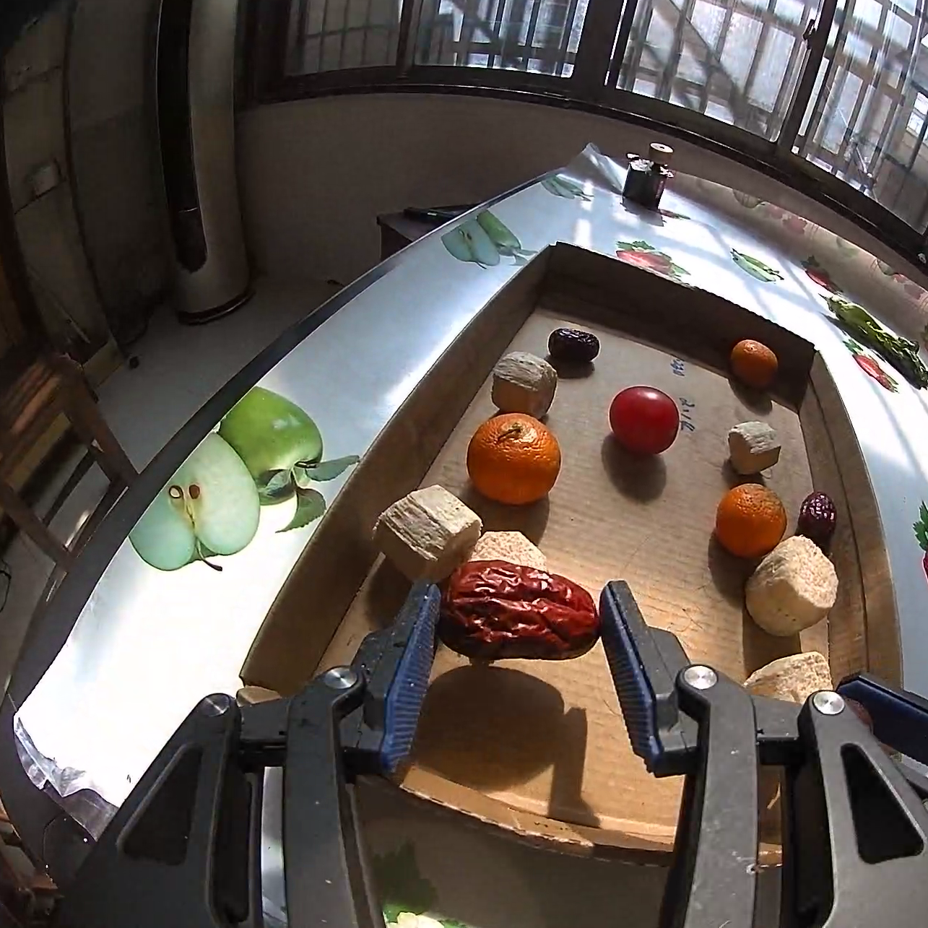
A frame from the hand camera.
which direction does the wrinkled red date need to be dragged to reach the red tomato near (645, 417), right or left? Right
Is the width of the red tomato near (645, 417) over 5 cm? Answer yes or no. No
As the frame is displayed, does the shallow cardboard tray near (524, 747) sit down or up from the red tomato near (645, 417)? Down
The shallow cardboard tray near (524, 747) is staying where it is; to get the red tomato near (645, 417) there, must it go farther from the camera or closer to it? Closer
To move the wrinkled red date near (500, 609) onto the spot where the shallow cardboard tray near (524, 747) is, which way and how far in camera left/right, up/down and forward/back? Right by 0.6 cm, down by 5.1 cm and forward by 1.3 cm
